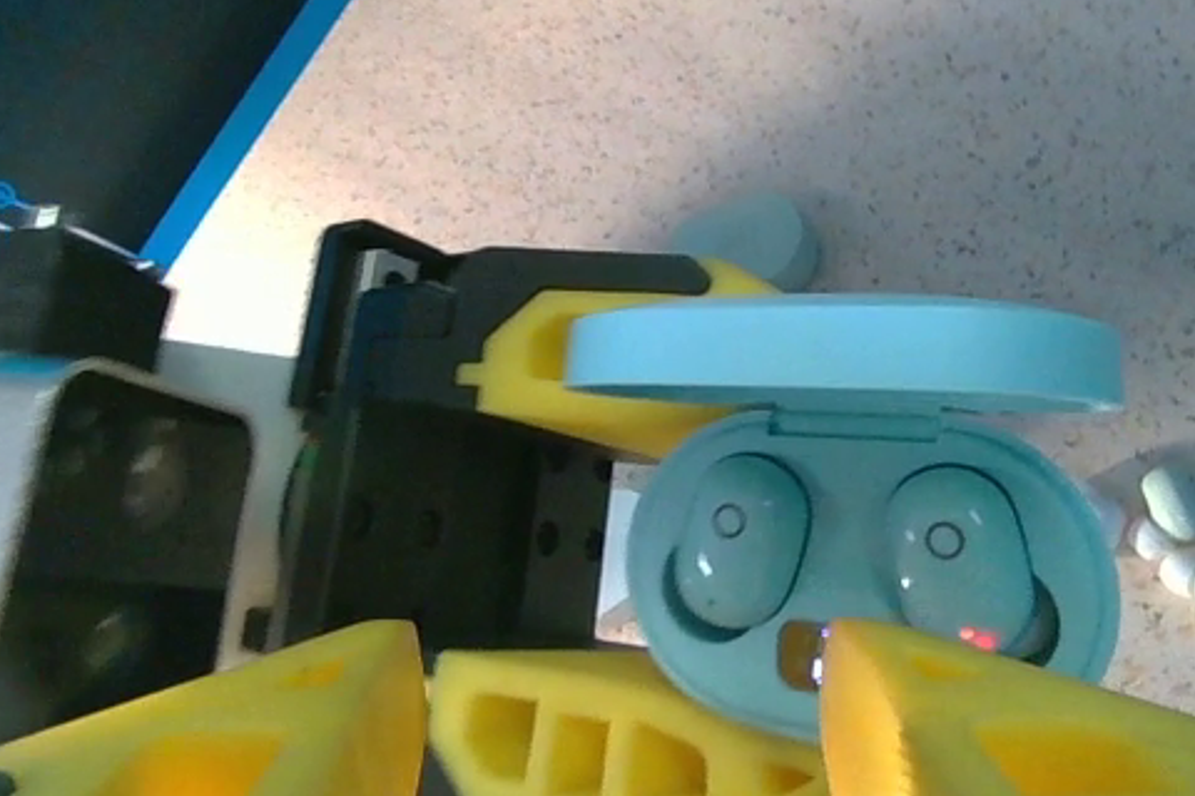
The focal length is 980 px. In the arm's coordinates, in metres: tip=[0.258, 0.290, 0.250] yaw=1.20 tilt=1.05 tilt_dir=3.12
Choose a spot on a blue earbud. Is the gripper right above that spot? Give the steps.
Blue earbud: at (738, 558)
Going straight down, the gripper lands at: (761, 703)
Offset right in the picture: about 0.001 m
Offset up in the picture: about 0.017 m
Picture right, in the arm's axes = (cos(yaw), sin(yaw)) = (cos(1.20), sin(1.20)) = (0.362, 0.932)
Picture up, in the arm's axes = (-sin(yaw), cos(yaw)) = (-0.932, 0.362)
Move = offset right * picture right + offset up * picture up = 0.001 * (0.362, 0.932) + 0.017 * (-0.932, 0.362) = (-0.015, 0.007) m
Target = tip + move = (0.258, 0.290) + (-0.015, 0.007) = (0.243, 0.297) m
Length of the move = sqrt((-0.015)^2 + 0.007^2) = 0.017 m
Lined up (within 0.02 m)? 0.017 < 0.02, so yes
